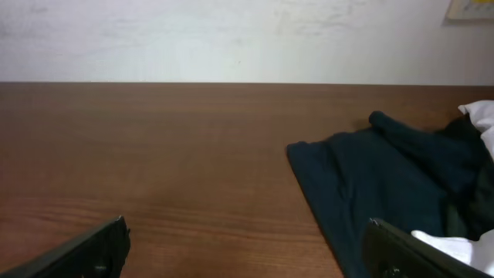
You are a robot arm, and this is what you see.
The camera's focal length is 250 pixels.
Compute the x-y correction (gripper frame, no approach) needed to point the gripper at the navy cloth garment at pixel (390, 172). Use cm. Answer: 19.4 cm right; 11.0 cm down
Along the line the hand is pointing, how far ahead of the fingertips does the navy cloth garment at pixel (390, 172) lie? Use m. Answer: 0.214 m
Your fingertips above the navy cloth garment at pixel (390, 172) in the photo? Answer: no
